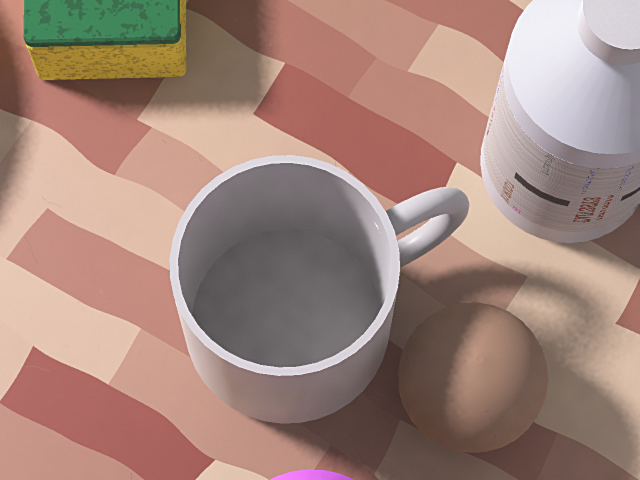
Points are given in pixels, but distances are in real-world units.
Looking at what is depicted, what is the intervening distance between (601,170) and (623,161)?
0.033ft

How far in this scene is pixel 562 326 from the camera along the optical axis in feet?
2.287

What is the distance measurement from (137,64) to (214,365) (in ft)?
0.485

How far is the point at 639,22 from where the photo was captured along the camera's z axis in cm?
57.5

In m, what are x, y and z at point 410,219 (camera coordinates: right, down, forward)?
(0.033, -0.007, 0.635)

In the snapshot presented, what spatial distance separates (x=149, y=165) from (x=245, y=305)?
0.073 meters

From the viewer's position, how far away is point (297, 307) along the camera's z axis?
2.278 ft

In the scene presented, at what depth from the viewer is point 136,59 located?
2.323 ft

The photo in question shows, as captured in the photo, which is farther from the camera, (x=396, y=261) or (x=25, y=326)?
(x=25, y=326)

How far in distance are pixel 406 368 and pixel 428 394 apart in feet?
0.051

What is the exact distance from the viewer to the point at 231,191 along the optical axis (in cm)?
64.2

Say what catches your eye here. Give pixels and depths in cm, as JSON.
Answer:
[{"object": "mug", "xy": [296, 282], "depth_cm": 69.8}]

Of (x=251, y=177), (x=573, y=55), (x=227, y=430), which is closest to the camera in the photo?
(x=573, y=55)

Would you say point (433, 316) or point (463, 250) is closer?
point (433, 316)

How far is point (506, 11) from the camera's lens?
739 millimetres

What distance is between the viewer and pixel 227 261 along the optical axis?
2.297 feet

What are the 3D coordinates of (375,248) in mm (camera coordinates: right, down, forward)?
(21, 3, 660)

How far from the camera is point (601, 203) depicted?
0.661m
